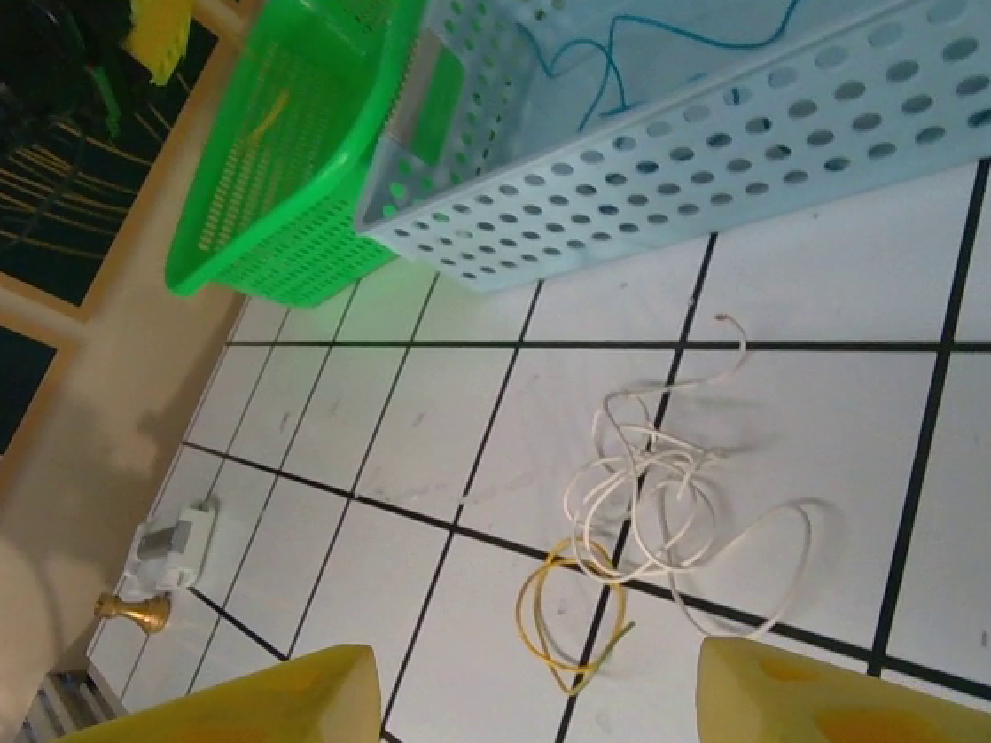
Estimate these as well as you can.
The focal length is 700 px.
tool tip to the pale blue perforated basket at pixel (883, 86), distance please
Use cm.
roughly 21 centimeters

